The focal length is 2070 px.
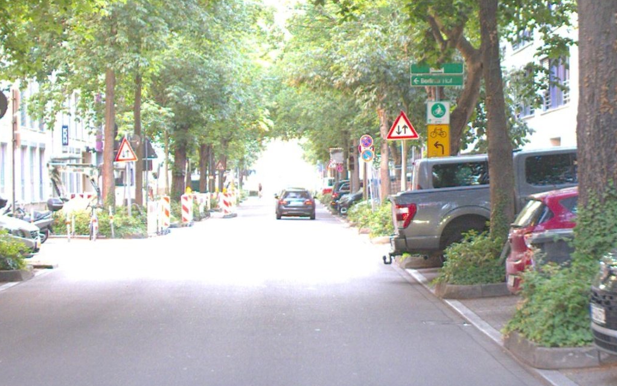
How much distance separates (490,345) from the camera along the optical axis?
19933mm

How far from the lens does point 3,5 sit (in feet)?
116

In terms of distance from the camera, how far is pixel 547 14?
31572 mm

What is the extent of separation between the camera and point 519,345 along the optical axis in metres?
20.0

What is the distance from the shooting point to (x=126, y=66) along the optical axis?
199 feet

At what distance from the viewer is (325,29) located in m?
63.5

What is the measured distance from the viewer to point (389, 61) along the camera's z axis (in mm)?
50881

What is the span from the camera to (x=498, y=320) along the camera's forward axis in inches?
940

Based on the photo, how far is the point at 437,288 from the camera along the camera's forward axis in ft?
100.0
